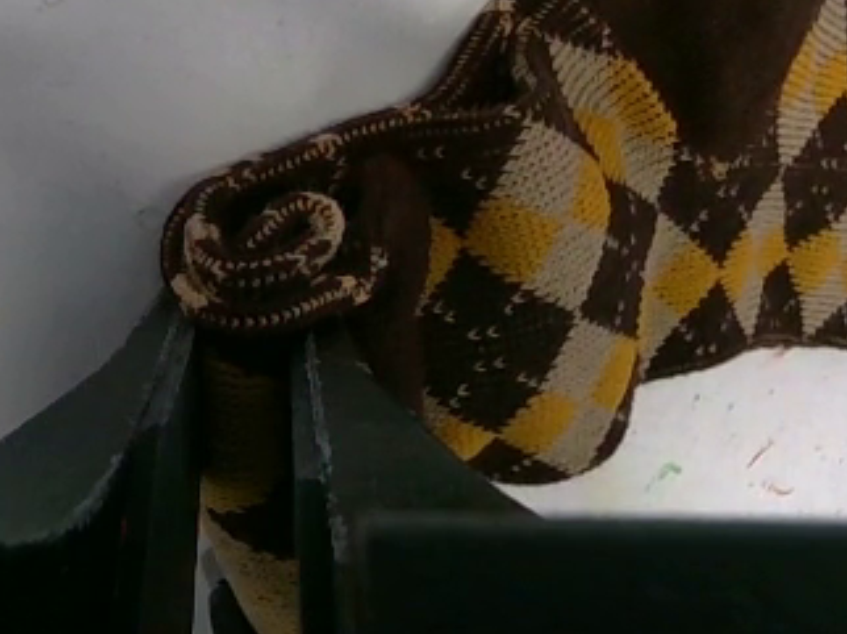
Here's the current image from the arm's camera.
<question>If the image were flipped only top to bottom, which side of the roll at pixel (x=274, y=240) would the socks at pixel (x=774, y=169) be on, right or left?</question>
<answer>right</answer>
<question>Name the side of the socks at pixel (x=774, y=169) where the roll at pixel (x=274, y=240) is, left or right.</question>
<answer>left</answer>
